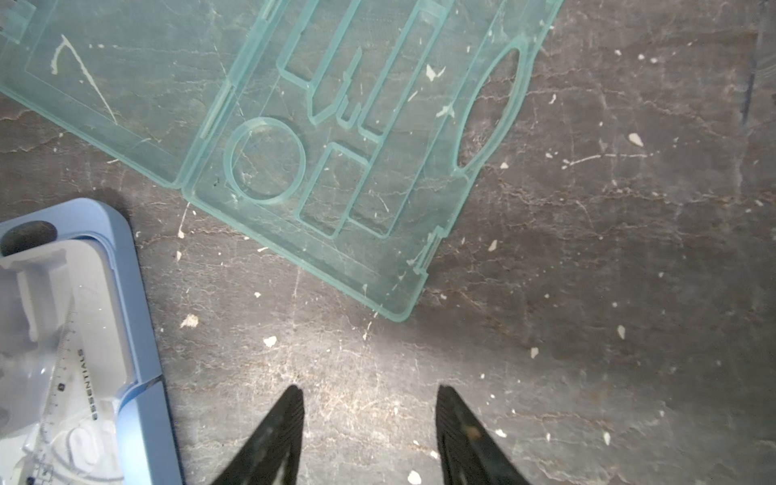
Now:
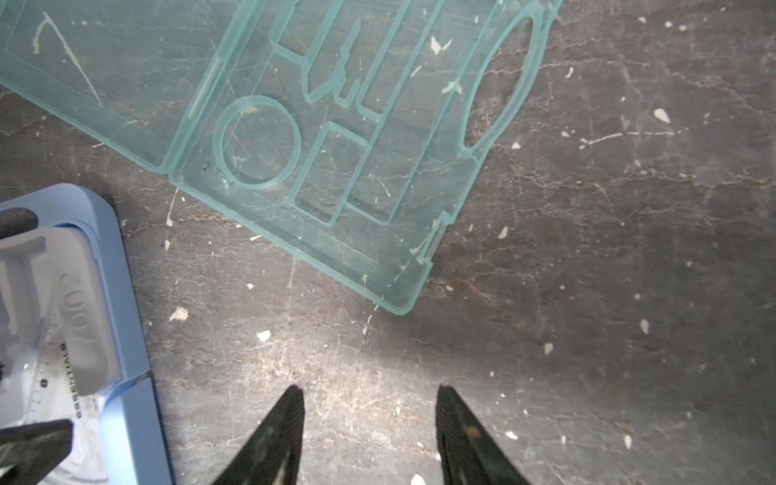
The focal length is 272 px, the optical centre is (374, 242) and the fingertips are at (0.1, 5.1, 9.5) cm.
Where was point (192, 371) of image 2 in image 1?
[202, 374]
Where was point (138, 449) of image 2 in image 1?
[151, 449]
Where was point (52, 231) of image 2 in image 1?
[71, 244]
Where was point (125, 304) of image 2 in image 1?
[139, 311]
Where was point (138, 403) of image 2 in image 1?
[151, 406]
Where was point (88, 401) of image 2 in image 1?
[103, 404]
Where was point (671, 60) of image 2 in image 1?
[644, 89]
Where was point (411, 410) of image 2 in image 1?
[408, 410]
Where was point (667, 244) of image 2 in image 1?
[641, 256]
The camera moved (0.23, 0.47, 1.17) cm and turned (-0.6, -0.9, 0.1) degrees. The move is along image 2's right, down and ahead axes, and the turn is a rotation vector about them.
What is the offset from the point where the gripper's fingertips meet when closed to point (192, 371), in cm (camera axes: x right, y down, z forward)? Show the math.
Match in image 1: (202, 374)
Lens distortion: small
Without the rotation = (202, 374) rotated by (0.6, 0.9, -0.1) degrees = (209, 370)
Shift in x = 209 - 192 = 17 px
Pixels from centre = 209 - 374 = -165 px
Depth = (focal length × move right - pixels from centre × move ahead) / shift = (272 × 0.23 - (-165) × 1.17) / 17 = (62.56 - (-193.05)) / 17 = 255.61 / 17 = 15.0 cm
Right of the camera ≈ -10.0 cm
Down from the camera ≈ 6.6 cm
Offset = (right, down, depth) - fingertips = (-10.0, 6.6, 15.0) - (0.1, 5.1, 9.5) = (-10.1, 1.5, 5.5) cm
Between the fingers? no
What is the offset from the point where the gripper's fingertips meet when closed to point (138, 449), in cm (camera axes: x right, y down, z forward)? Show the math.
Match in image 1: (151, 449)
Lens distortion: small
Without the rotation = (151, 449) rotated by (0.6, 0.9, -0.1) degrees = (160, 442)
Shift in x = 160 - 138 = 22 px
Pixels from centre = 160 - 374 = -214 px
Depth = (focal length × move right - pixels from centre × move ahead) / shift = (272 × 0.23 - (-214) × 1.17) / 22 = (62.56 - (-250.38)) / 22 = 312.94 / 22 = 14.2 cm
Right of the camera ≈ -12.3 cm
Down from the camera ≈ 10.1 cm
Offset = (right, down, depth) - fingertips = (-12.3, 10.1, 14.2) - (0.1, 5.1, 9.5) = (-12.4, 5.0, 4.7) cm
Between the fingers? no
